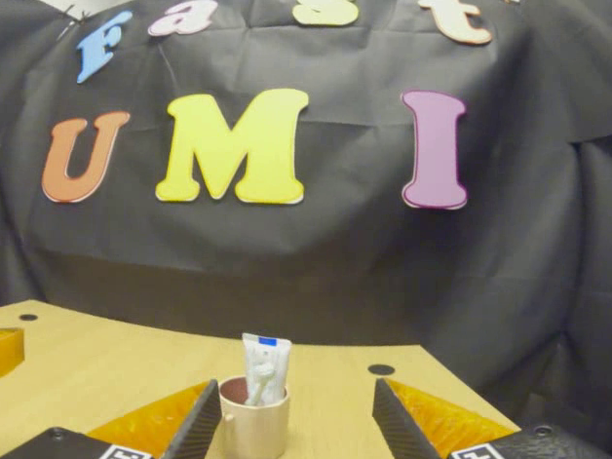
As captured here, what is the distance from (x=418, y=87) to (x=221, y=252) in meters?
0.645

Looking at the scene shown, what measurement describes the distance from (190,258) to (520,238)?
769mm

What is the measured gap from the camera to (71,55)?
808 millimetres

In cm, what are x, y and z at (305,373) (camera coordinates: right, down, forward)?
(0.1, 28.3, 49.5)

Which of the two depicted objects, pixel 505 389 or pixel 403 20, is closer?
pixel 505 389

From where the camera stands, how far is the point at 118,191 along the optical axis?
69.8 cm

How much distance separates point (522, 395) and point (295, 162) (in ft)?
2.991

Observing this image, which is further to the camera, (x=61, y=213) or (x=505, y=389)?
(x=61, y=213)

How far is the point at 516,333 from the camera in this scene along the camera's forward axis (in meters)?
0.602

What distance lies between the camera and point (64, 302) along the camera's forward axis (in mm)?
685

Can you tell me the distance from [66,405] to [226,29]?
1.083 metres

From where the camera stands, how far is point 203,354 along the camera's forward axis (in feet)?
1.807

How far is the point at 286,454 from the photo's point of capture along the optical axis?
0.837 ft

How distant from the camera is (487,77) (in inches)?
25.20

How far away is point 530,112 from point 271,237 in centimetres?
77.4

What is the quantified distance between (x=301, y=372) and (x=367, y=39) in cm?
93.3

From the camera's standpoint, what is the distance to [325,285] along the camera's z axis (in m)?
0.661

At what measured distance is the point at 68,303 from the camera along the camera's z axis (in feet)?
2.246

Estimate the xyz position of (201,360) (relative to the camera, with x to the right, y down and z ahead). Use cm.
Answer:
(-19.5, 27.4, 51.7)

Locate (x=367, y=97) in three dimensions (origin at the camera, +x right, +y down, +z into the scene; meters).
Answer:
(0.147, -0.354, 0.677)

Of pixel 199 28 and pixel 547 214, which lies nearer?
pixel 547 214
